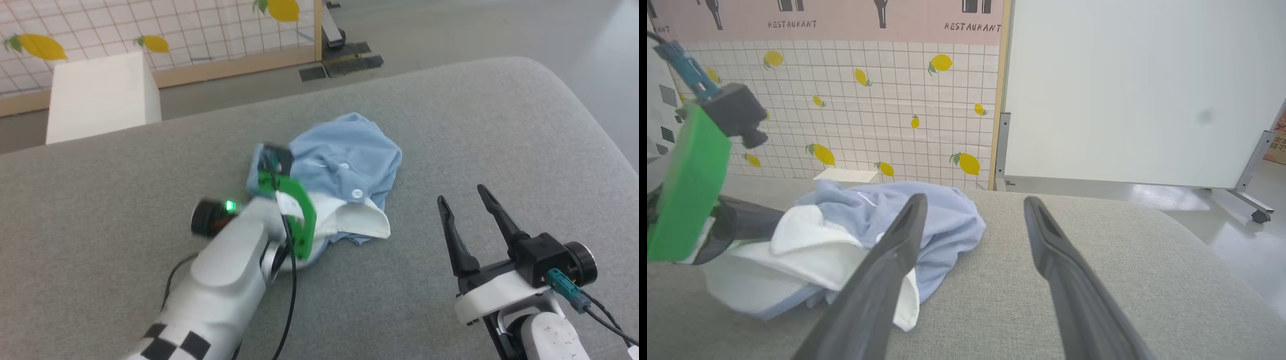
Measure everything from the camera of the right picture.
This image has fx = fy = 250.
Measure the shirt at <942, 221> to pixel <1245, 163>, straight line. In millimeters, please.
I'd say 1567 mm.
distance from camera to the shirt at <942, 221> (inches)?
10.6 in.
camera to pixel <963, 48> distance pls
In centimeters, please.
Its depth is about 79.6 cm.
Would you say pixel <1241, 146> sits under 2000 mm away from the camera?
Yes.
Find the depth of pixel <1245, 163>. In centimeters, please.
Close to 109.5 cm.
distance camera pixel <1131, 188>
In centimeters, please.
Around 124.4 cm.
